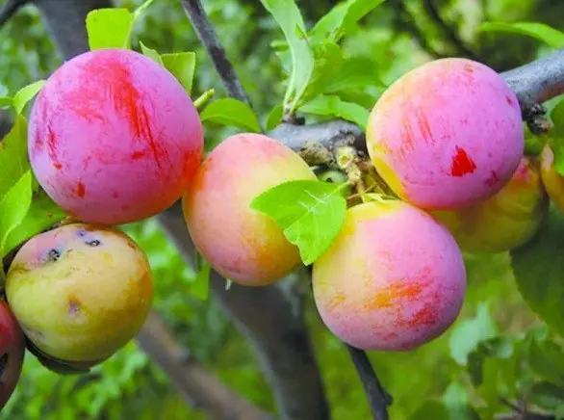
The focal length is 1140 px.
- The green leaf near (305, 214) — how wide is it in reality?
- 2.4 cm
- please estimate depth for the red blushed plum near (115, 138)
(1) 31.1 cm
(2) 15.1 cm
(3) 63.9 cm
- 1
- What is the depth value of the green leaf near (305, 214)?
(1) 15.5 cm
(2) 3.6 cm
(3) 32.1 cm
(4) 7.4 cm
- 3
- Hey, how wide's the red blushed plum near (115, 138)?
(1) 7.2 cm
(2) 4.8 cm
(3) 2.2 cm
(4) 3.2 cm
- 2
